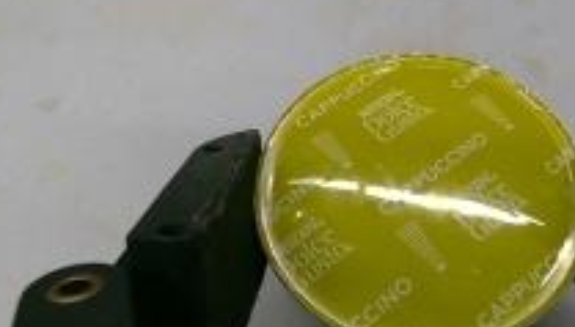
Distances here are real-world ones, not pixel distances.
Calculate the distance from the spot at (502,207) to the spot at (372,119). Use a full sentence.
From the spot at (502,207) to the spot at (372,119) it is 23 mm.
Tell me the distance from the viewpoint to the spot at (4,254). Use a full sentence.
Along the camera's viewing axis, the spot at (4,254) is 140 mm out.
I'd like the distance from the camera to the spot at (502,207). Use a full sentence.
Seen from the camera, the spot at (502,207) lies at a depth of 78 mm.
